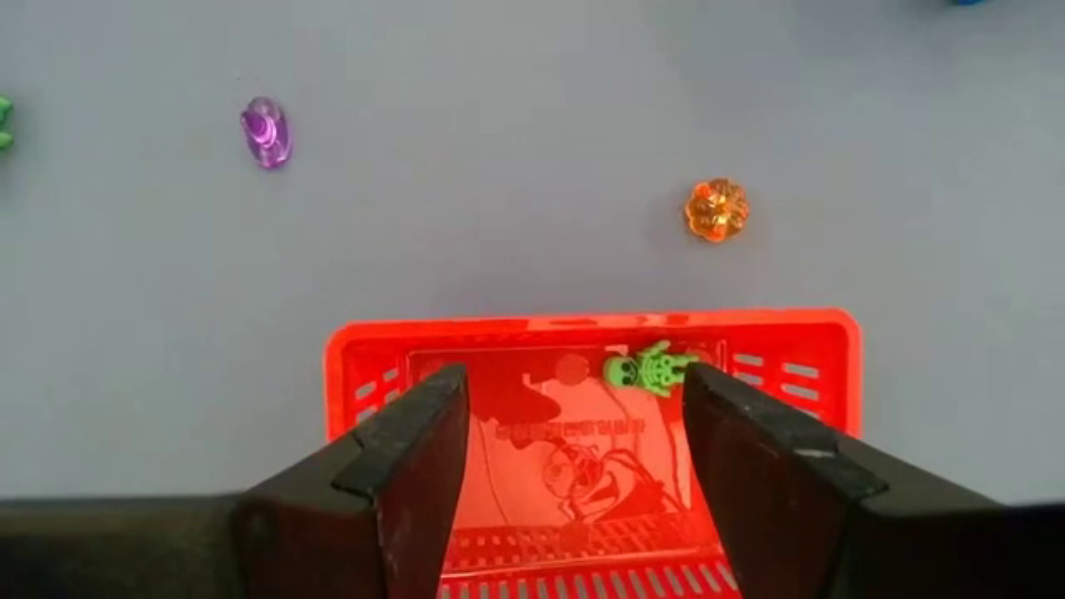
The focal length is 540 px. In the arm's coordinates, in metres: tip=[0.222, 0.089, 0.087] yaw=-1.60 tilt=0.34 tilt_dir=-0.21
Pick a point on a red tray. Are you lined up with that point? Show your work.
Red tray: pixel (581, 333)
Spot straight below the gripper: (547, 345)
Gap right in the image ≈ 0.008 m
Gap up in the image ≈ 0.007 m
Image right, in the arm's axes = (cos(yaw), sin(yaw)) = (cos(-1.60), sin(-1.60)) = (-0.029, -1.000)
Image up, in the arm's axes = (-sin(yaw), cos(yaw)) = (1.000, -0.029)
Move = gap right × image right + gap up × image up = 0.008 × (-0.029, -1.000) + 0.007 × (1.000, -0.029) = (0.007, -0.008) m
New position = tip + move = (0.222, 0.089) + (0.007, -0.008) = (0.229, 0.081) m
Distance to move = √(0.007² + (-0.008)²) = 0.011 m
Lined up (within 0.02 m)? 0.011 < 0.02, so yes
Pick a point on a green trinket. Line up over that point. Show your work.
Green trinket: pixel (648, 370)
Spot straight below the gripper: (547, 345)
Gap right in the image ≈ 0.037 m
Gap up in the image ≈ -0.010 m
Image right, in the arm's axes = (cos(yaw), sin(yaw)) = (cos(-1.60), sin(-1.60)) = (-0.029, -1.000)
Image up, in the arm's axes = (-sin(yaw), cos(yaw)) = (1.000, -0.029)
Move = gap right × image right + gap up × image up = 0.037 × (-0.029, -1.000) + (-0.010) × (1.000, -0.029) = (-0.011, -0.037) m
New position = tip + move = (0.222, 0.089) + (-0.011, -0.037) = (0.211, 0.052) m
Distance to move = √((-0.011)² + (-0.037)²) = 0.039 m
Lined up to begin with (within 0.02 m)? 0.039 ≥ 0.02, so no
